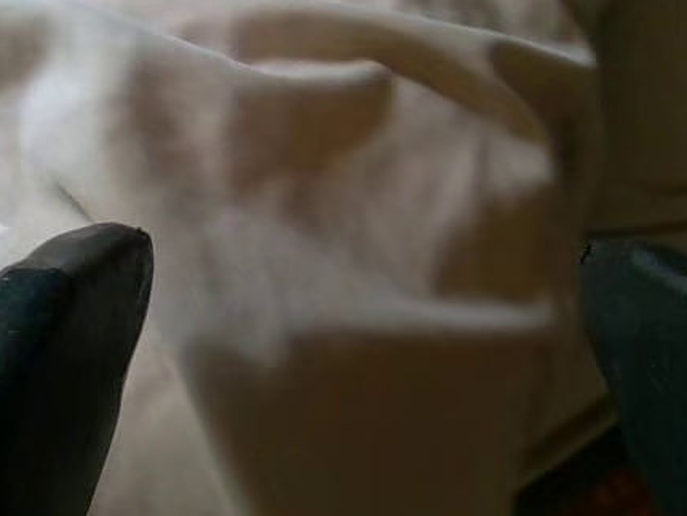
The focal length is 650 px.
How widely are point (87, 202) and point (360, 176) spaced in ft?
0.198

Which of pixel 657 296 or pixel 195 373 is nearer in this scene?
pixel 657 296

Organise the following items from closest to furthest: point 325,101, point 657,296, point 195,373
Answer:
point 657,296 < point 195,373 < point 325,101

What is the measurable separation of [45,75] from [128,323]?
0.304ft

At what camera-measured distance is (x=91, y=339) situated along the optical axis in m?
0.077

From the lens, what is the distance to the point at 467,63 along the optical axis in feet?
0.546

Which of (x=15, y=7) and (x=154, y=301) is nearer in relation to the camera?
(x=154, y=301)

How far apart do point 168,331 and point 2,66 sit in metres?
0.096

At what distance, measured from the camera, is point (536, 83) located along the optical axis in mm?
177

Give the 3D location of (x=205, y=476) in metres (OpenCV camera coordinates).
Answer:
(-0.026, 0.041, 0.120)

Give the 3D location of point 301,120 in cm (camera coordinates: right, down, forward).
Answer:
(-1.0, -3.2, 14.8)

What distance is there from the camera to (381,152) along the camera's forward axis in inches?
6.02

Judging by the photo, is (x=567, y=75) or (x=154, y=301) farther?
(x=567, y=75)

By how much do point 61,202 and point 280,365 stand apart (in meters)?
0.065

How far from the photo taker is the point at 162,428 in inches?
4.83

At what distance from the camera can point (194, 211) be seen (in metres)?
0.131

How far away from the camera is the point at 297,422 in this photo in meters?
0.118

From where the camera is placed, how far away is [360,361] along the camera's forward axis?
129mm

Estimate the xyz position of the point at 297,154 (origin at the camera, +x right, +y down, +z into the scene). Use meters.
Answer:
(-0.010, -0.024, 0.144)

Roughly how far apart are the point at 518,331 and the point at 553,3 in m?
0.105

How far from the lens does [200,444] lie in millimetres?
120

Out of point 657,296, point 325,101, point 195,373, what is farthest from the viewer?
point 325,101
